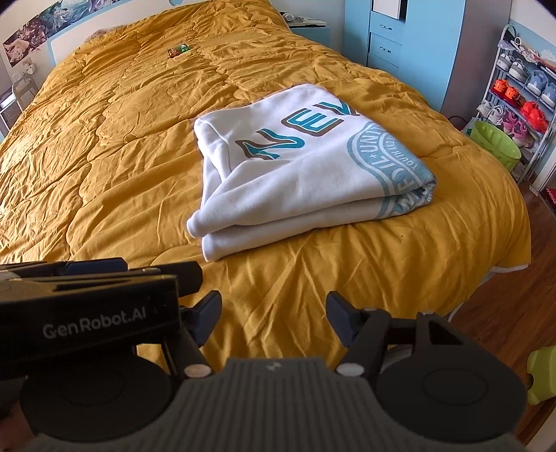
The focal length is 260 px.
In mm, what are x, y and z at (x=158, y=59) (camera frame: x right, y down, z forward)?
(-525, -788, 890)

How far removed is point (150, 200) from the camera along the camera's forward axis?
303 mm

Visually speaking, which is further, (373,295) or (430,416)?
(373,295)

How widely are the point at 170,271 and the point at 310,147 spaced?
237mm

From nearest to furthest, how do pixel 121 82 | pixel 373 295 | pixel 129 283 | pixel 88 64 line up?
pixel 129 283 → pixel 373 295 → pixel 121 82 → pixel 88 64

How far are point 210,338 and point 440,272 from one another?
0.218 m

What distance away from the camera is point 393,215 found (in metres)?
0.237

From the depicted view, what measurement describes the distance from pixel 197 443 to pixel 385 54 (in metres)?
2.021

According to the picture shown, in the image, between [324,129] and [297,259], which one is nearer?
[297,259]

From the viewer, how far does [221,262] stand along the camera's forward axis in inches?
8.94

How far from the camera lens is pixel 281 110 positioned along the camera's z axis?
385 millimetres

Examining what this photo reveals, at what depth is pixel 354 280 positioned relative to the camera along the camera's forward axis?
0.208 meters

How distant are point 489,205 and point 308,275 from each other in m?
0.259

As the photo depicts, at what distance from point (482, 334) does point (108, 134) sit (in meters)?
1.242

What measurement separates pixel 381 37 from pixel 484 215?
5.916ft

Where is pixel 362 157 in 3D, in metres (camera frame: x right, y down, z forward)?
(0.089, -0.079, 0.249)

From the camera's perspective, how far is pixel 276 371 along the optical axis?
0.056 metres

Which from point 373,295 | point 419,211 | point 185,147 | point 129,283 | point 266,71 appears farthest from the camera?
point 266,71

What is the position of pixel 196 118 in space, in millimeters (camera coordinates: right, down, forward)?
(-154, -226, 453)

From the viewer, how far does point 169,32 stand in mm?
1079

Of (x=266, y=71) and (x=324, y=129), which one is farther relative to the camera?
(x=266, y=71)

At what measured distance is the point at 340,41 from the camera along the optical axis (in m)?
1.742

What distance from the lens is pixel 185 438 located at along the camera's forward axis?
3.4 cm
